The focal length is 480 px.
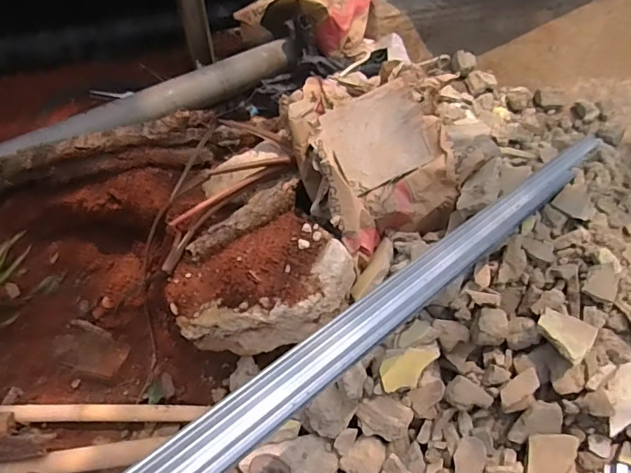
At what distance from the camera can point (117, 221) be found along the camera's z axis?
1366 mm

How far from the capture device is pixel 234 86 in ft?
4.986

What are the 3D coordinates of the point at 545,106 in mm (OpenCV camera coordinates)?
(848, -483, 1774)

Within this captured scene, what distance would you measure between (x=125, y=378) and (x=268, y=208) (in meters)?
0.611

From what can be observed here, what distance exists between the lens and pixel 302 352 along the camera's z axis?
627mm

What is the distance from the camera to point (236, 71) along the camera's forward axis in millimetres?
1512

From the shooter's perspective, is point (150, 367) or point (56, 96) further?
point (56, 96)

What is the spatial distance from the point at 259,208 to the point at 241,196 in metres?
0.109

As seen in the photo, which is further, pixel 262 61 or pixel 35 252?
pixel 262 61

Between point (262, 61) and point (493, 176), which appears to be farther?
point (262, 61)

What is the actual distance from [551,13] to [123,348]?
2066 millimetres

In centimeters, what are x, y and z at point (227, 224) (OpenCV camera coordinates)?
(-22.0, -3.1, 120.6)

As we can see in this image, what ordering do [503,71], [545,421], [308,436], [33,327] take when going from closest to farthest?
[545,421] < [308,436] < [33,327] < [503,71]

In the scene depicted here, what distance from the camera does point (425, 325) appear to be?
116.8 centimetres

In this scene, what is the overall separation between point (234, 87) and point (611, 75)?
145.3 centimetres

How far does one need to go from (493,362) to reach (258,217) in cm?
66.3

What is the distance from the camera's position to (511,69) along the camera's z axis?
6.154ft

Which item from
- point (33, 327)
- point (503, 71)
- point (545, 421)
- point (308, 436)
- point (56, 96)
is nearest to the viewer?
point (545, 421)

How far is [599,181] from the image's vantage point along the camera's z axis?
1236 millimetres

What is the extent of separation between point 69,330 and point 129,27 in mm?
1012

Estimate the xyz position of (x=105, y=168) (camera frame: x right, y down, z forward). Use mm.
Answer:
(-551, -179, 1263)

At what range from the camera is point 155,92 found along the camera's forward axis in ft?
4.580

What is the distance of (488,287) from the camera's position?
44.30 inches
